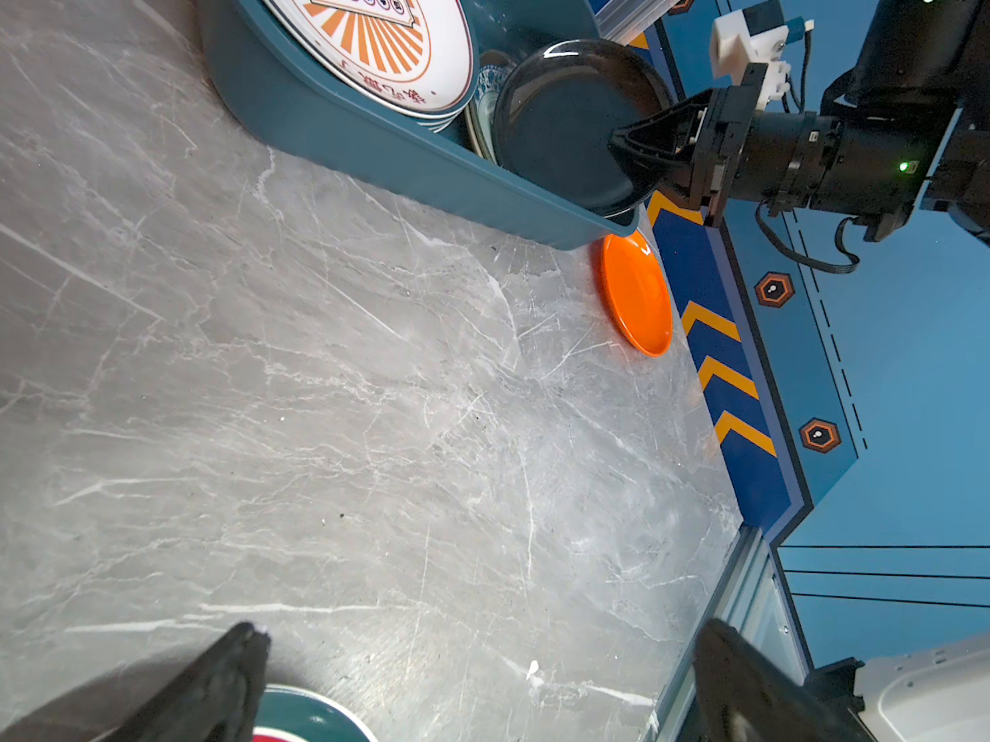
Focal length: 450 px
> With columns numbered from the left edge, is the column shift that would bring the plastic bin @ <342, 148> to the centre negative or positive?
positive
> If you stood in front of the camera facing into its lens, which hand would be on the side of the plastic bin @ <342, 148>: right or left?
right
